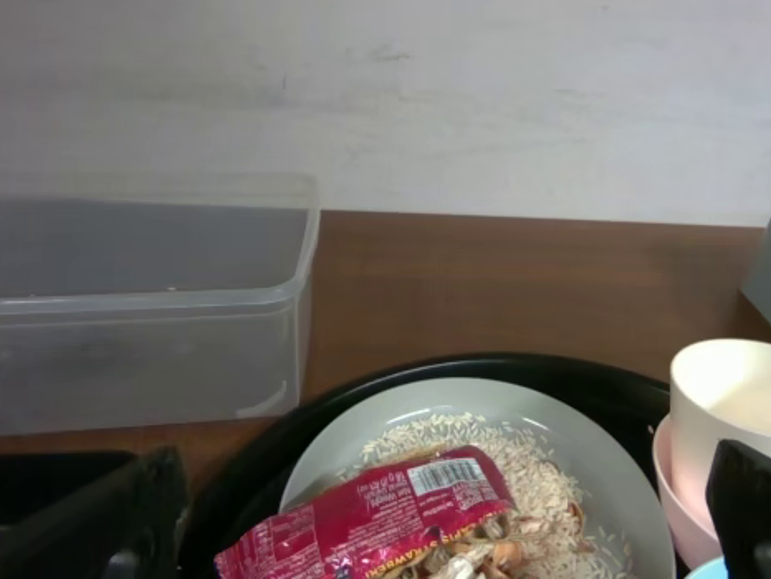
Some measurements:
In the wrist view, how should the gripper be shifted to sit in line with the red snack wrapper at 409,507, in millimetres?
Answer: Left: 17 mm, then down: 110 mm.
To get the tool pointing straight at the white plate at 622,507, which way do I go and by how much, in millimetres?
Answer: Right: 89 mm, then down: 155 mm.
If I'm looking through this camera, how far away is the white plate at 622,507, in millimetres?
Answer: 279 mm.
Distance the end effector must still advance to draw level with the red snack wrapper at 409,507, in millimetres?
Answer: 89 mm.
